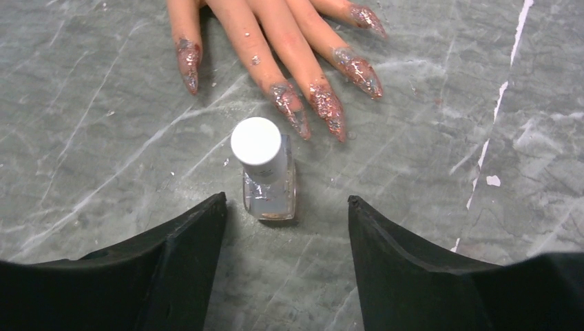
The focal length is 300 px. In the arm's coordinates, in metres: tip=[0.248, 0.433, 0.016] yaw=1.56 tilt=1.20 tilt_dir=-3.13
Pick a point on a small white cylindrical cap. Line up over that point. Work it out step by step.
Small white cylindrical cap: at (256, 136)
Going straight down, the gripper lands at: (285, 201)
Error right in the image ≈ -0.003 m
Error up in the image ≈ 0.007 m
Image right, in the arm's axes = (cos(yaw), sin(yaw)) = (cos(1.56), sin(1.56)) = (0.011, 1.000)
Image up, in the arm's axes = (-sin(yaw), cos(yaw)) = (-1.000, 0.011)
Move = error right · image right + error up · image up = -0.003 · (0.011, 1.000) + 0.007 · (-1.000, 0.011) = (-0.007, -0.003) m
New position = tip + move = (0.248, 0.433) + (-0.007, -0.003) = (0.241, 0.430) m
Distance to move = √((-0.007)² + (-0.003)²) = 0.008 m
Lined up before moving (within 0.02 m)? 0.008 < 0.02, so yes
